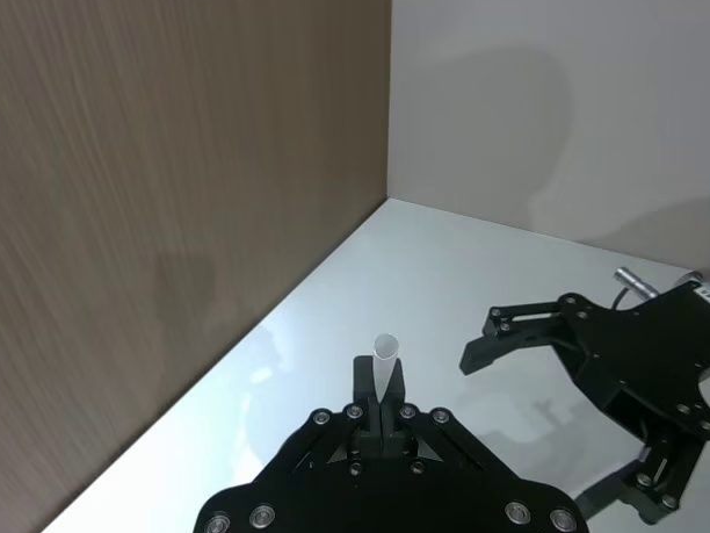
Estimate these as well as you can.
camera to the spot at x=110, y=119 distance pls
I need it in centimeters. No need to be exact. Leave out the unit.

33

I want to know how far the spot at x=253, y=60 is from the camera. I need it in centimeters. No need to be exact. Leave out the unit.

44

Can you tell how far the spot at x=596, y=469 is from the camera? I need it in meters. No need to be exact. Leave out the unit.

0.41

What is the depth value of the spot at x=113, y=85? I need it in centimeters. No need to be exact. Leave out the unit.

32

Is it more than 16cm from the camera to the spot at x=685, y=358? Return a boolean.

true

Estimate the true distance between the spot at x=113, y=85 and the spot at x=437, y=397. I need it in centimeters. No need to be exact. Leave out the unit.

40

